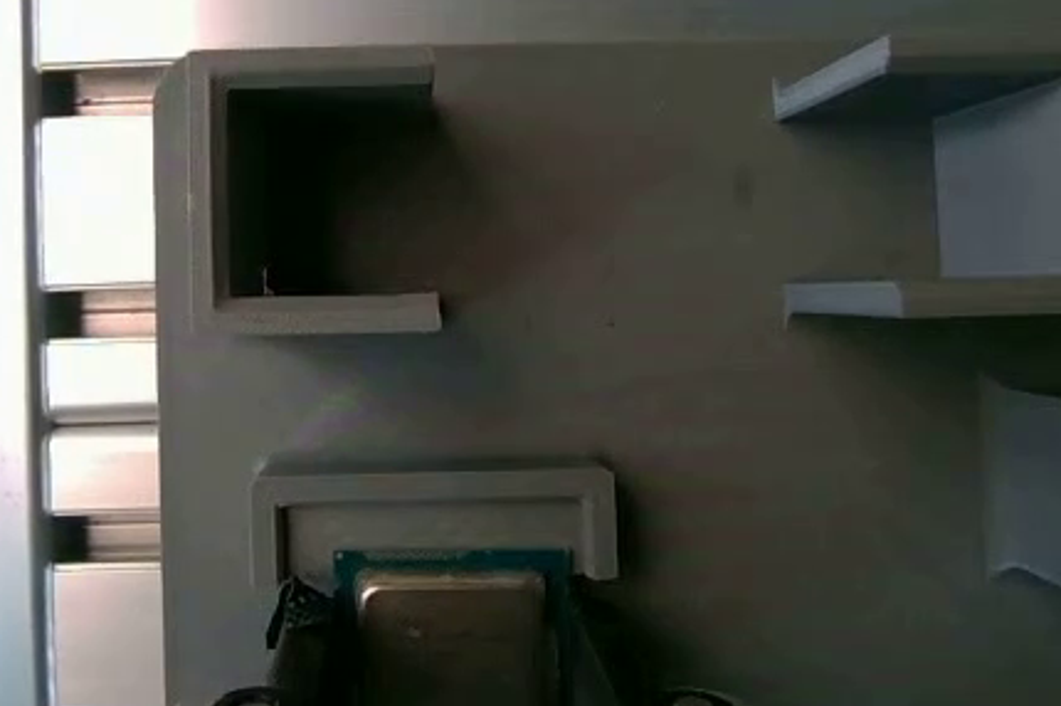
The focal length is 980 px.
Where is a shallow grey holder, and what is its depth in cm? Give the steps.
Position in the image: (1035, 174)
Edge pixels: (951, 40), (961, 314)
Size in pixels = √((961 - 951)² + (314 - 40)²) = 274 px
Actual size ≈ 3.7 cm
Depth = focal length · actual size / size in pixels = 980 · 3.7 / 274 = 13.2 cm
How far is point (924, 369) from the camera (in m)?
0.167
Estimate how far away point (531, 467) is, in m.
0.160
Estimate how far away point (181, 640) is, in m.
0.167
